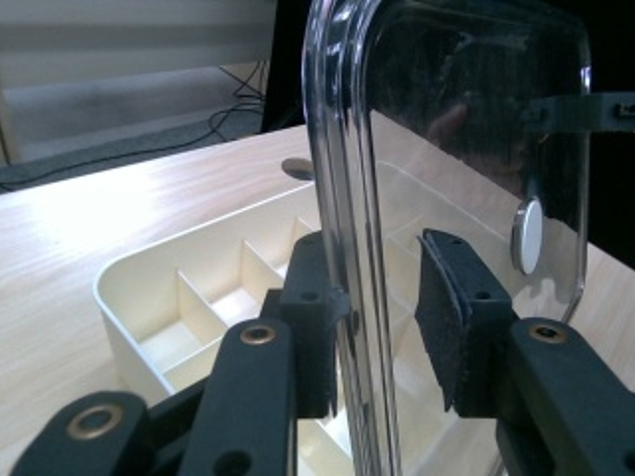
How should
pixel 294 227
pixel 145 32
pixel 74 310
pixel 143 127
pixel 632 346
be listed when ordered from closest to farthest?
pixel 74 310
pixel 294 227
pixel 632 346
pixel 145 32
pixel 143 127

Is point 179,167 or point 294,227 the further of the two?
point 179,167

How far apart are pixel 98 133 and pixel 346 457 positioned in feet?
5.52

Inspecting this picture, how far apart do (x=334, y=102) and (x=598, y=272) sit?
550 millimetres

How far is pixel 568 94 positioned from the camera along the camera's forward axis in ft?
1.02

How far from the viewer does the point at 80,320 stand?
311 millimetres

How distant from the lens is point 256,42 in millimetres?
1749

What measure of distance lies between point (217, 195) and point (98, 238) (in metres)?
0.12

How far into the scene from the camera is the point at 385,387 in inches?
3.66

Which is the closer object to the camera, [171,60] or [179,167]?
[179,167]

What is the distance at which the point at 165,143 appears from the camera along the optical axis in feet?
5.68

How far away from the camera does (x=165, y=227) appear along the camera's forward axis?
1.311ft

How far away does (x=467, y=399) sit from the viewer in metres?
0.08

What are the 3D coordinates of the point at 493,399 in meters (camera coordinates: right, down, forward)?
(0.033, 0.030, 0.078)

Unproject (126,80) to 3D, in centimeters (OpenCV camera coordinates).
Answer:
(-78.8, -65.1, 180.7)

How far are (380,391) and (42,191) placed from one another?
408mm

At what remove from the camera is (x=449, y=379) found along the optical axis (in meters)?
0.08
